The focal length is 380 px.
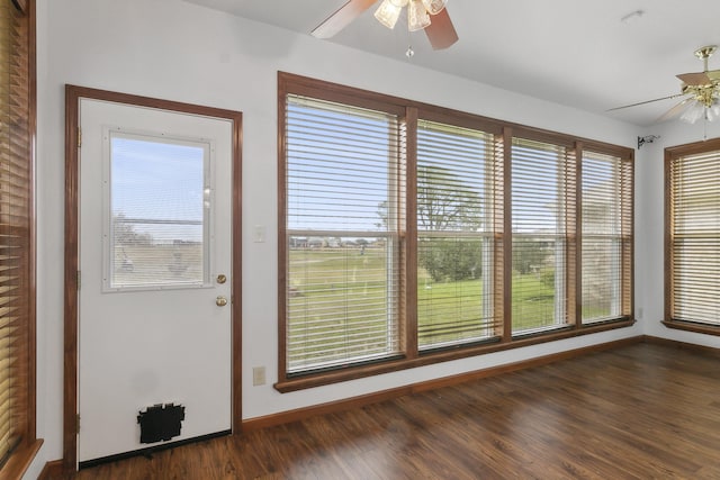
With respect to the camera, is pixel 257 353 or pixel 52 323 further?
pixel 257 353

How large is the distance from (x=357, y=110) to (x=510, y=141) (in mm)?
1695

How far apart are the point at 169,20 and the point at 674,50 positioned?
364 centimetres

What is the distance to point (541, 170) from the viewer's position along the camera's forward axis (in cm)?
407

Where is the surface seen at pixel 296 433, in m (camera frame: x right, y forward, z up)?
(-0.42, 2.51, -1.27)

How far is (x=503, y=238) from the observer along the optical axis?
3.73 meters

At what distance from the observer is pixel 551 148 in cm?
416

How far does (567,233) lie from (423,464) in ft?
10.4

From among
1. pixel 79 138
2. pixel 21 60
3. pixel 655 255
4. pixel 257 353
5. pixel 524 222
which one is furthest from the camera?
pixel 655 255

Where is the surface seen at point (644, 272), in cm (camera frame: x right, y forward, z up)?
(374, 503, -43)

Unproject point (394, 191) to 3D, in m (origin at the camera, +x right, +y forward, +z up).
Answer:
(0.29, 3.18, 0.40)

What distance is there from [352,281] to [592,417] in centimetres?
199

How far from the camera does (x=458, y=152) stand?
3.51 m

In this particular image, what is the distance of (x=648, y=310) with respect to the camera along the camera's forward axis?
16.4 feet

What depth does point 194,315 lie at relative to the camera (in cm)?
238

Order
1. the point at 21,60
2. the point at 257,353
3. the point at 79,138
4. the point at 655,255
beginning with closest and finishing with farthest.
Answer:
the point at 21,60 → the point at 79,138 → the point at 257,353 → the point at 655,255

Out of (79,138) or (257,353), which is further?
(257,353)

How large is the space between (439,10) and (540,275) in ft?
10.7

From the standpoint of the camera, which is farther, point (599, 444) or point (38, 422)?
point (599, 444)

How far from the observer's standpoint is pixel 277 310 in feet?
8.70

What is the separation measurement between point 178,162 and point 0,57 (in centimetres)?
90

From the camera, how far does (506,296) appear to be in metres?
3.75

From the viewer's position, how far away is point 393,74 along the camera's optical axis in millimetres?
3113
